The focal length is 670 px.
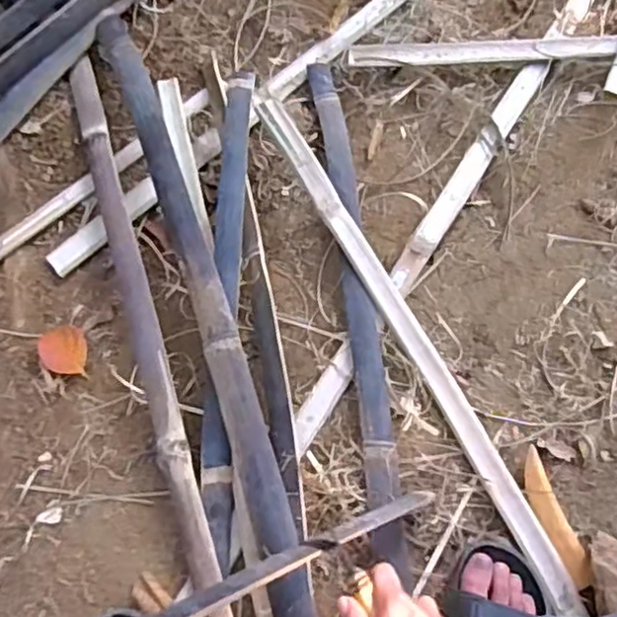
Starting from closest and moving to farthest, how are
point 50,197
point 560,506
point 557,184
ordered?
point 560,506, point 557,184, point 50,197

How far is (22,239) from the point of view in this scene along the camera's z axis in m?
0.946

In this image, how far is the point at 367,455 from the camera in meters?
0.724

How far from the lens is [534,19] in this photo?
0.976 meters

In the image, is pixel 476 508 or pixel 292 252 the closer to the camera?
pixel 476 508

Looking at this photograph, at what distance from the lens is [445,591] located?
69.3cm

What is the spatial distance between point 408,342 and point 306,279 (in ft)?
0.529

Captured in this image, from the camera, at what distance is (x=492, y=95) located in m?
0.903

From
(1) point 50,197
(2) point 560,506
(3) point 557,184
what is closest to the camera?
(2) point 560,506

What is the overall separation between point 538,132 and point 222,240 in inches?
17.80

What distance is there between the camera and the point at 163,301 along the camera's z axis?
873mm

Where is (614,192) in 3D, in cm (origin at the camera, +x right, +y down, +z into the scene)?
(40.4, -15.3, 83.2)

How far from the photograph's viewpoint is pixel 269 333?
798mm

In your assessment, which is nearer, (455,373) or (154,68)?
(455,373)

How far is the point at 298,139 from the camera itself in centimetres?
85.6

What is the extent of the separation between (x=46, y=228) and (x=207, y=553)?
49.5 centimetres

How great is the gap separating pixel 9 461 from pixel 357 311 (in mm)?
435

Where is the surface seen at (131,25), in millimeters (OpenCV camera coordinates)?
(-264, -436, 1043)

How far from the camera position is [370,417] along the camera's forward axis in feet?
2.422

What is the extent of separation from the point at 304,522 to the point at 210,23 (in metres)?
0.740

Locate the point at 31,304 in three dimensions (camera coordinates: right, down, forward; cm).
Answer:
(-35.0, -0.8, 91.7)

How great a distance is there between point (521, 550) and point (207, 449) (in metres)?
0.347

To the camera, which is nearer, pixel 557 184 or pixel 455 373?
pixel 455 373
